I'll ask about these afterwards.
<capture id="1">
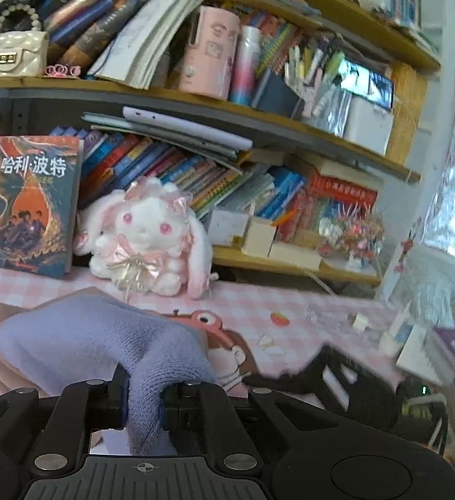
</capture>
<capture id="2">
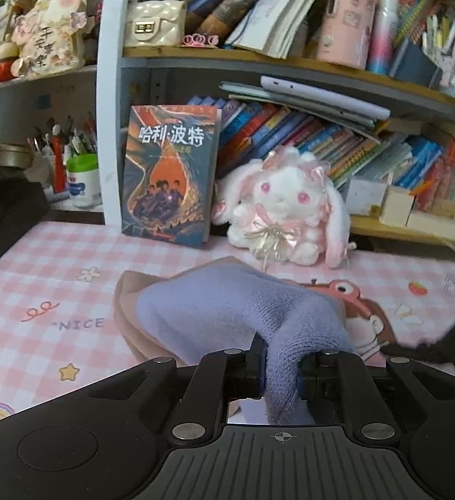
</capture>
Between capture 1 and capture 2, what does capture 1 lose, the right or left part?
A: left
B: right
A
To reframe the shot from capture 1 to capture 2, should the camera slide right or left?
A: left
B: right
A
